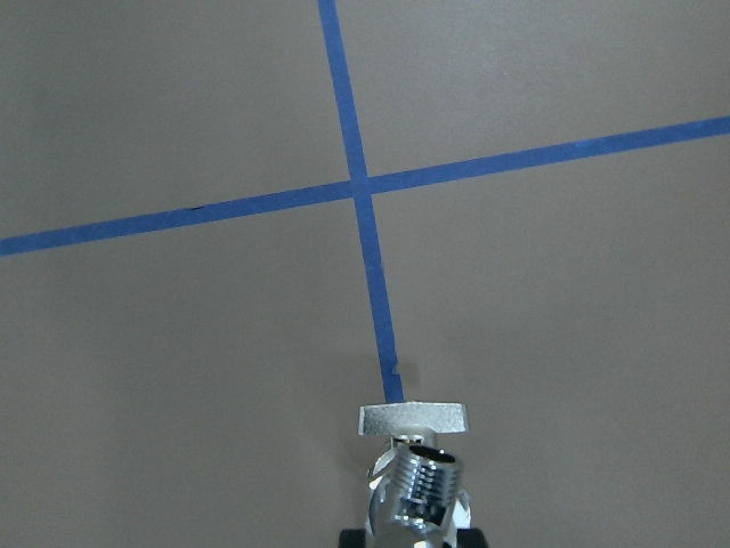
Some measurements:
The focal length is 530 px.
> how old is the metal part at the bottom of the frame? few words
Can't tell from a photo.
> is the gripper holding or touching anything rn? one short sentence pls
It looks to be holding a shiny metal fitting with a threaded end.
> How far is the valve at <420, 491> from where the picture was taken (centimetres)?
16.4
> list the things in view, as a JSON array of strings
["shiny metal valve-like fitting with threaded end", "blue lines", "grey surface", "dark gripper tips"]
